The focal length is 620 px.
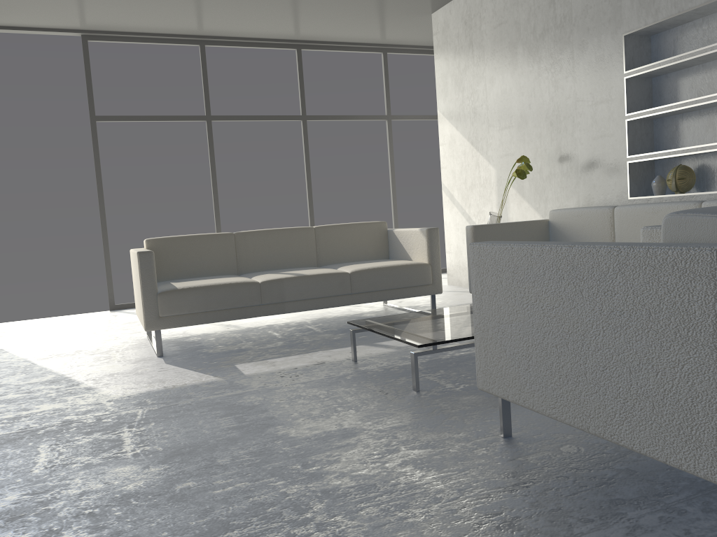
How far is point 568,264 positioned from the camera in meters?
1.43

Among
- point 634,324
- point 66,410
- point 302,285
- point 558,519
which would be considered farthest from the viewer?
point 302,285

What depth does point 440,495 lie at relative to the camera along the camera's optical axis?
1.52 m

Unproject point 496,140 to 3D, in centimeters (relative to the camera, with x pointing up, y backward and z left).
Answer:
(102, -497, -110)

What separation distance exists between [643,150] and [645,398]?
9.74 feet

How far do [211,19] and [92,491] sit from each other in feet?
15.3

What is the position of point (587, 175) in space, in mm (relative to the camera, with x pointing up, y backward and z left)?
(612, -4093, -1512)

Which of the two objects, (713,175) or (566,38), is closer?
(713,175)

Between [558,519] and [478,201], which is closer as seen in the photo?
[558,519]

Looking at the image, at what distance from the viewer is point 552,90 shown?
4.32 metres

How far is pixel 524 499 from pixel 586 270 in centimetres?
56

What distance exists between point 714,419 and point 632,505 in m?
0.38

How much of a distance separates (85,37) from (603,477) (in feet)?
18.4

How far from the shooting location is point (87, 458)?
194 cm

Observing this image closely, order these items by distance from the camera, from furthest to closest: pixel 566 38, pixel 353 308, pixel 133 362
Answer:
pixel 353 308
pixel 566 38
pixel 133 362

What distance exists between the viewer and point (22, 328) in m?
4.93

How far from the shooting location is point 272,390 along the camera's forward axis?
258 centimetres

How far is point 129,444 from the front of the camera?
2043 mm

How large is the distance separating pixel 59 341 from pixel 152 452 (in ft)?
8.65

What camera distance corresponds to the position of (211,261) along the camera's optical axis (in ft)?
13.4

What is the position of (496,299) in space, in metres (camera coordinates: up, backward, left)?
(-0.09, -1.71, -0.38)

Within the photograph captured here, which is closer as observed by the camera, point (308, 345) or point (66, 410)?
point (66, 410)

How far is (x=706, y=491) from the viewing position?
144 centimetres
